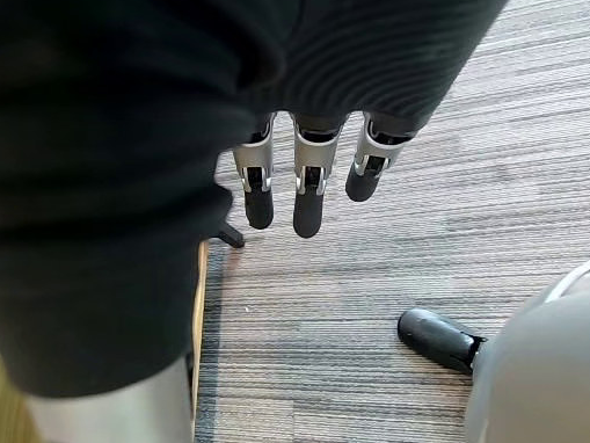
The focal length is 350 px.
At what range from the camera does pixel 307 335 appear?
22.34 inches

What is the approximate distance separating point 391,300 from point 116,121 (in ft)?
1.816

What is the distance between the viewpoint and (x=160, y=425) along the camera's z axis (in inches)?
2.20

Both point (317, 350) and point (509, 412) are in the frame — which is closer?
point (509, 412)

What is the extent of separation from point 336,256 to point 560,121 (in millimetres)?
405

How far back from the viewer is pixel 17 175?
4.0 cm

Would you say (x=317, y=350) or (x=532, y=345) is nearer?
(x=532, y=345)

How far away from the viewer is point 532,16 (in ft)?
2.069

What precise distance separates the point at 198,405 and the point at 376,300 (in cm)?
35.2

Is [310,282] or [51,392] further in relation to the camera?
[310,282]

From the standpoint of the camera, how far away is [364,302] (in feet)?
1.835

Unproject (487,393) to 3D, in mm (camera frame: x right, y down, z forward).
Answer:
(96, 86, 175)

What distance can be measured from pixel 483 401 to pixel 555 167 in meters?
0.501

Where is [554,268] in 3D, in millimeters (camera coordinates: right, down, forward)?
(366, 67, 502)

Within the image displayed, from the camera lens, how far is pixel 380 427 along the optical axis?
1.641 feet

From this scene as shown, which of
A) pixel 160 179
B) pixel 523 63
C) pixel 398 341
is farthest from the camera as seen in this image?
pixel 523 63

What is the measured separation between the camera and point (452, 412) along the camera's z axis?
1.582ft

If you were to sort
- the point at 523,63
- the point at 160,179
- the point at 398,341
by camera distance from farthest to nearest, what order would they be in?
the point at 523,63 > the point at 398,341 > the point at 160,179

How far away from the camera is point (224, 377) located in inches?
23.02

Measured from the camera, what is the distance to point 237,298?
622 mm

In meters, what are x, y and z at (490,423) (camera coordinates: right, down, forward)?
(0.091, 0.094, 0.161)

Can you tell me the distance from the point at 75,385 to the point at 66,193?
0.095 feet

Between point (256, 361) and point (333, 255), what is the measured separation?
0.724 feet
